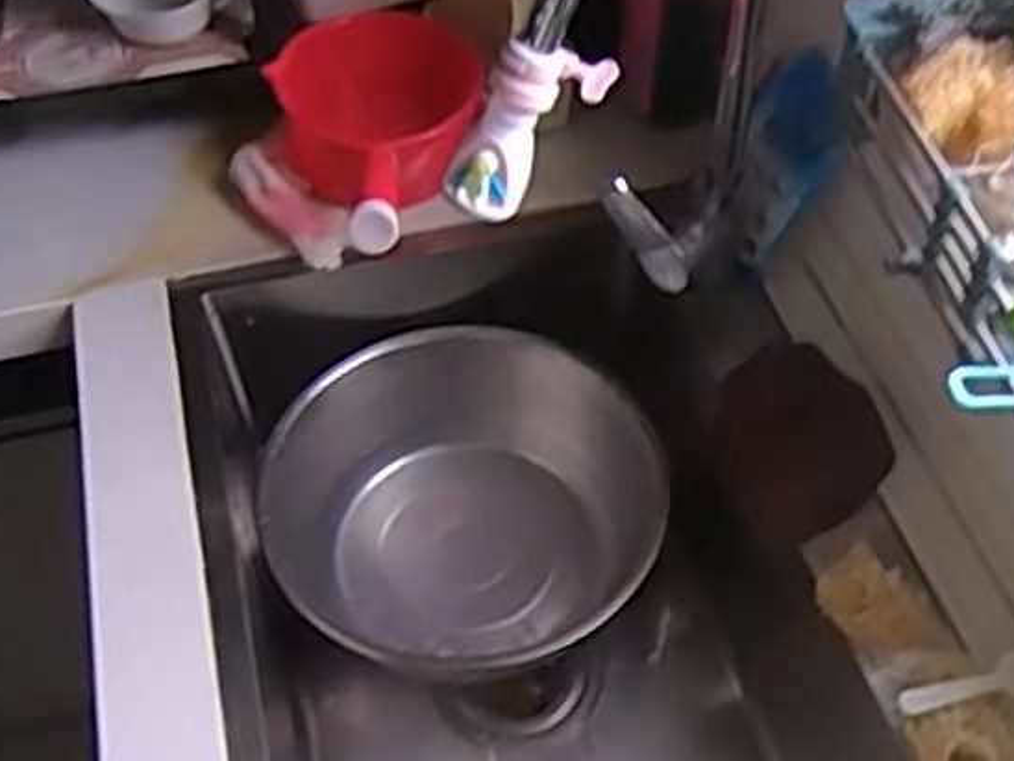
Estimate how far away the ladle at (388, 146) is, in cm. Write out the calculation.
Edges: (374, 11), (374, 254)
Physical span ≈ 20.2 cm
Span in pixels = 254 − 11 = 243 px
Focal length ≈ 1210 px
Distance = focal length × physical span / span in pixels = 1210 × 20.2 / 243 = 100.6 cm
